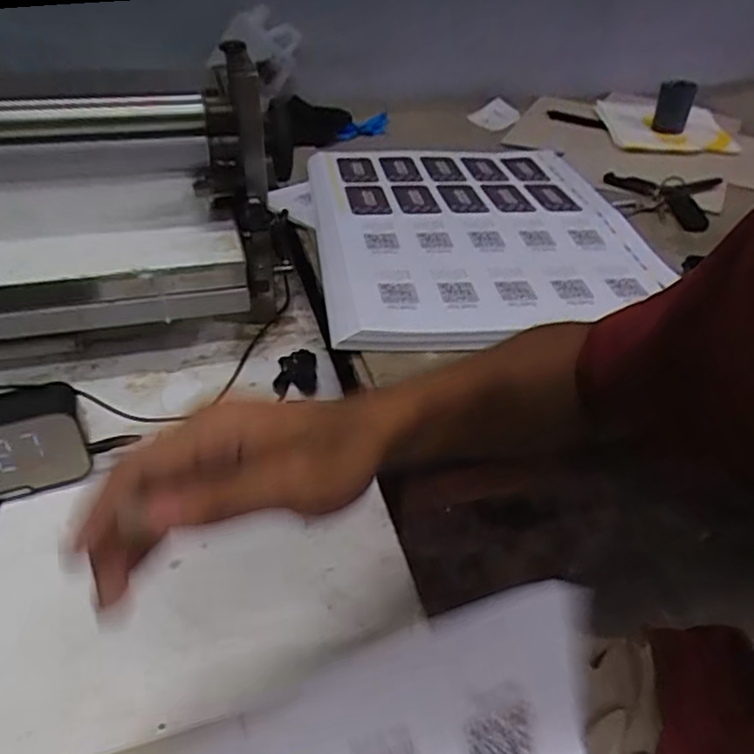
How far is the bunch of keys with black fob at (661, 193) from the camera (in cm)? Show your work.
Edges: (602, 180), (724, 186)
Actual span ≈ 15.3 cm
Span in pixels = √((724 − 602)² + (186 − 180)²) = 122 px
Focal length ≈ 660 px
Distance = focal length × actual span ÷ span in pixels = 660 × 15.3 ÷ 122 = 82.8 cm
